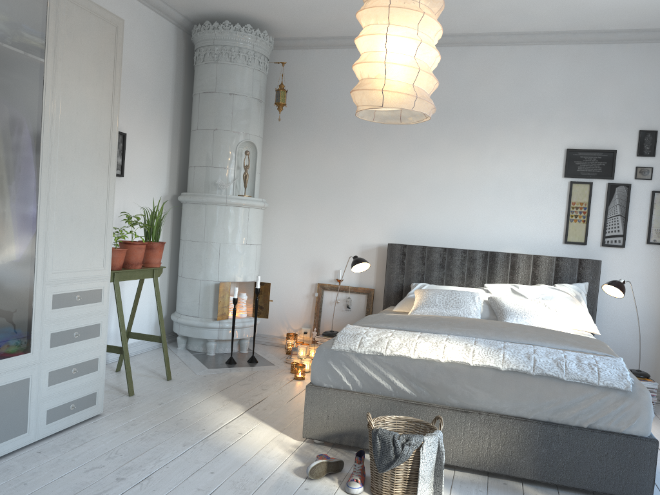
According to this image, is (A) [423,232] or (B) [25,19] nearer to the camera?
(B) [25,19]

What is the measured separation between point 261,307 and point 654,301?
317cm

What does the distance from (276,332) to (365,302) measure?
912mm

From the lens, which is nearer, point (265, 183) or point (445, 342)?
point (445, 342)

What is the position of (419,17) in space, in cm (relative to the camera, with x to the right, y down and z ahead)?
(32, -87, 205)

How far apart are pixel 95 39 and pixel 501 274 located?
3.34 meters

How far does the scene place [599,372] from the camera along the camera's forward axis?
2.62 metres

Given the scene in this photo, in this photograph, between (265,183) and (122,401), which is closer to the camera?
(122,401)

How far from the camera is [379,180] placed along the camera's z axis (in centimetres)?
506

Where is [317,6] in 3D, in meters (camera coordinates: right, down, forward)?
(-0.10, -1.92, 4.36)

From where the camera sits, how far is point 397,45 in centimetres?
206

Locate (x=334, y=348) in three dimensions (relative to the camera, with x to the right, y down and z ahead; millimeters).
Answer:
(21, 463, 2931)

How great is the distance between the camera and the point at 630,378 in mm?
2638

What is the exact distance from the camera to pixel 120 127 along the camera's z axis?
14.0ft

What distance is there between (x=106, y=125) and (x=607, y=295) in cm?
386

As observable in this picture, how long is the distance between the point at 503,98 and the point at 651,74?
3.60 feet

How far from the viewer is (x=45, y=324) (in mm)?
2735

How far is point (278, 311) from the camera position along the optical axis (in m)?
5.37

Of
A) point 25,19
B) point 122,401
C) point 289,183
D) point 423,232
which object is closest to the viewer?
point 122,401

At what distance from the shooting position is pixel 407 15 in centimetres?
204

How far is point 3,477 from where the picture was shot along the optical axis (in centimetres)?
238

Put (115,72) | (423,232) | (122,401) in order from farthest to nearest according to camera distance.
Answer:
(423,232) > (122,401) > (115,72)

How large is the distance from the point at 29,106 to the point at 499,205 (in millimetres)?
3586
